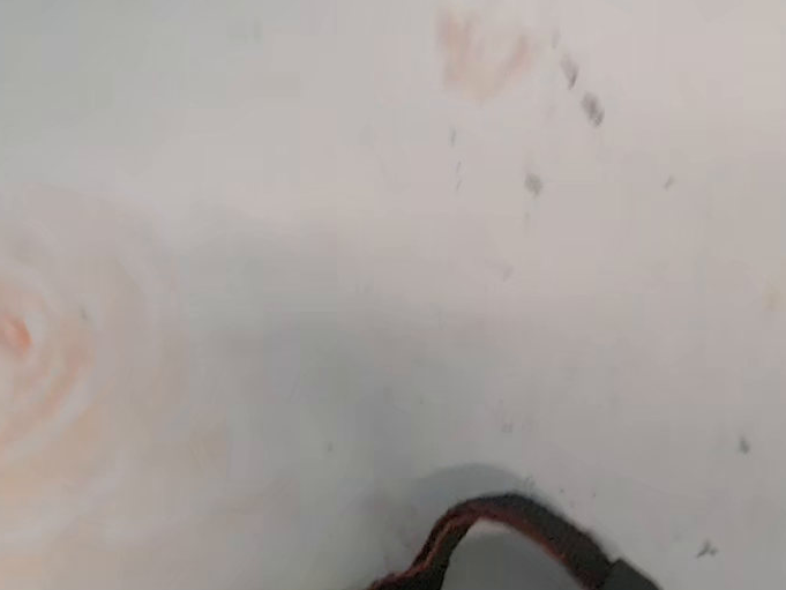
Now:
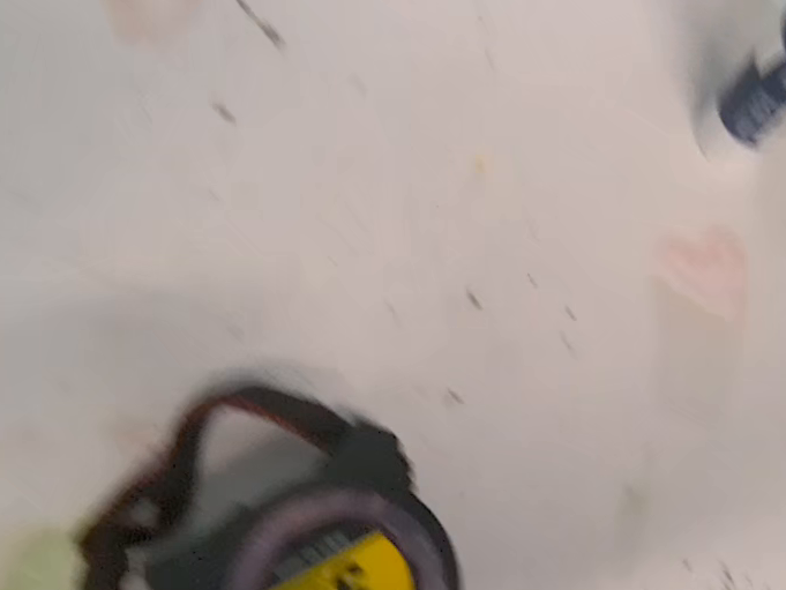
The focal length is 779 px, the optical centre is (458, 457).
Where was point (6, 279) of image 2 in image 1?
[289, 315]
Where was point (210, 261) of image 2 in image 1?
[491, 342]
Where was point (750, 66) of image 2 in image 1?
out of view
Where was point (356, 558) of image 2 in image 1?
out of view
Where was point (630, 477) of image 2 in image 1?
out of view
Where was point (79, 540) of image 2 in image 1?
out of view
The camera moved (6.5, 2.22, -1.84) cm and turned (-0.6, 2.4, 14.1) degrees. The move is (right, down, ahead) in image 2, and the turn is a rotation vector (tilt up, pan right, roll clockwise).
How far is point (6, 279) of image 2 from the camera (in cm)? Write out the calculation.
In image 1: (289, 315)
Lens distortion: small, but non-square pixels can throw off triangulation
Depth by eye ≈ 20.9 cm
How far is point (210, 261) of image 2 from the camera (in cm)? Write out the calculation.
In image 1: (491, 342)
Lens distortion: small, but non-square pixels can throw off triangulation
Depth by eye ≈ 22.7 cm
